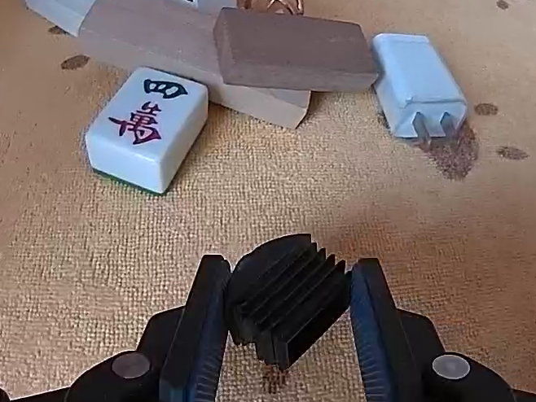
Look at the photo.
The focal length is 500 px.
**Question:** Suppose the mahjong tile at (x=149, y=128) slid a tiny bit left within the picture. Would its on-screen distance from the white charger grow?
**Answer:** yes

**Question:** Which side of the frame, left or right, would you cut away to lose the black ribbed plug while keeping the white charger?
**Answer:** left

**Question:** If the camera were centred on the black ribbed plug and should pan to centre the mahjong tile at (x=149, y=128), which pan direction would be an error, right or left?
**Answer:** right

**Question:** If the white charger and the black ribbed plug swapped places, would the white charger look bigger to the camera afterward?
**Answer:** yes

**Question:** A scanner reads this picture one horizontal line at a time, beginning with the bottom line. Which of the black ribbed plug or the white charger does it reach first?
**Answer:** the black ribbed plug

